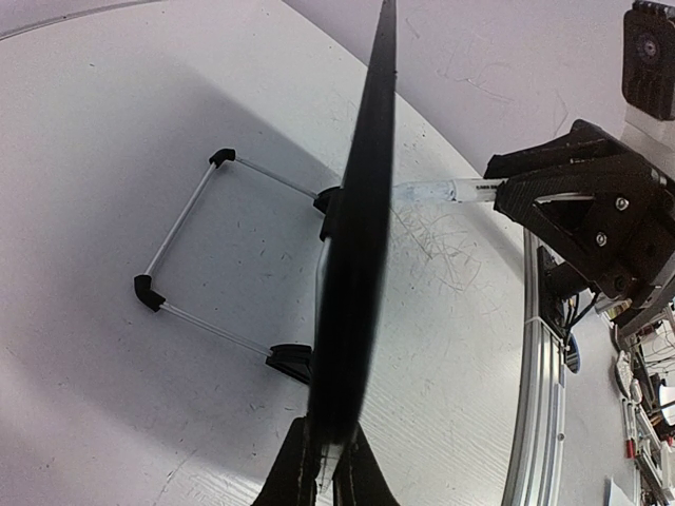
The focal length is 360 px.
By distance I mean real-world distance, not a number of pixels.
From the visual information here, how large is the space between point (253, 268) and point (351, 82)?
0.41m

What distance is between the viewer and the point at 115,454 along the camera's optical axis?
0.16 meters

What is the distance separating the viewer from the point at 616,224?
0.433 feet

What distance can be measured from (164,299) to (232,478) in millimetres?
125

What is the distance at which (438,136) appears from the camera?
634 mm

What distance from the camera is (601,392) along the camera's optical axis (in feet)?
1.73

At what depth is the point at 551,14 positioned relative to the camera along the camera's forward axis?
456mm

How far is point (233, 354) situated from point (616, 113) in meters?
0.73

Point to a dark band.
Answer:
(359, 264)

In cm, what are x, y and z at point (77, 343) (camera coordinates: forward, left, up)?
(17.8, 15.4, -5.9)

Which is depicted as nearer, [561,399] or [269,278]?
[269,278]

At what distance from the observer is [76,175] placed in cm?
22.7

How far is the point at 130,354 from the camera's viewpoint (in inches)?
7.67

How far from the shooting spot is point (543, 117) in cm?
56.8

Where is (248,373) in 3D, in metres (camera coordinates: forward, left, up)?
(0.233, 0.055, -0.087)

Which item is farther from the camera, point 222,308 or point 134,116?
point 134,116

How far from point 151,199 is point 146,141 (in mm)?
64

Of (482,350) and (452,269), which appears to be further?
(452,269)
